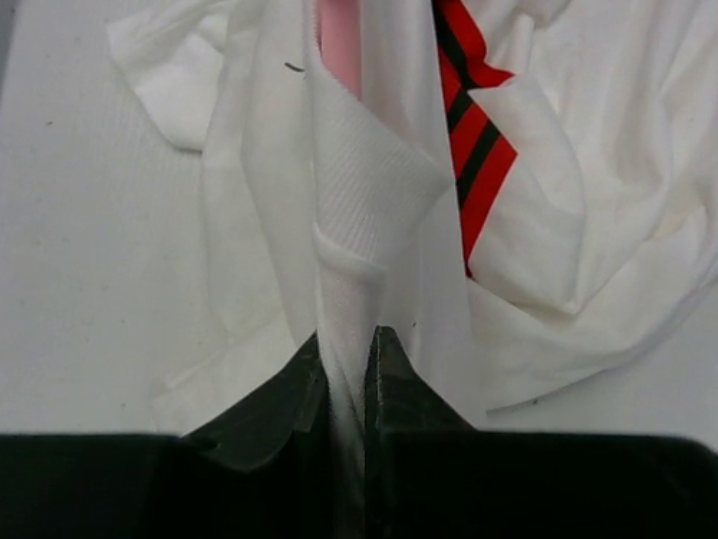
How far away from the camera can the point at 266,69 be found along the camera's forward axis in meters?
0.26

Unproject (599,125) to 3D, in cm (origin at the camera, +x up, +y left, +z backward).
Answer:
(6.7, -11.1, -25.8)

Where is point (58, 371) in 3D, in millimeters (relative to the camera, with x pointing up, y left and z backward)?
(-56, 165, -308)

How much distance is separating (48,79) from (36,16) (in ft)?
0.13

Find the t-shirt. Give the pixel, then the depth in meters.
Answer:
[599, 186], 0.256 meters

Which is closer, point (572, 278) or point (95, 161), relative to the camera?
point (572, 278)

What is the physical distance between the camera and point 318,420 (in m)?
0.09

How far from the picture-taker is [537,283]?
238 millimetres

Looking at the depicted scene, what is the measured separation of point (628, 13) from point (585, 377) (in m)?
0.17

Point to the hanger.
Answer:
(336, 15)

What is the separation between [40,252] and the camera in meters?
0.31

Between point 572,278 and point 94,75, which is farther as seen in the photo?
point 94,75

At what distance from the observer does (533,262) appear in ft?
0.78

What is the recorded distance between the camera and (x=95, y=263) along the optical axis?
0.31 m

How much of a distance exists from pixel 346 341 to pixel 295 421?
0.03 meters

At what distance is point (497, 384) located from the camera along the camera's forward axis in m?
0.26

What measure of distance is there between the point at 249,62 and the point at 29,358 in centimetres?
20.2

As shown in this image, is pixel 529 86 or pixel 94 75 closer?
pixel 529 86

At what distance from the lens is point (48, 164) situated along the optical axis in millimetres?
316
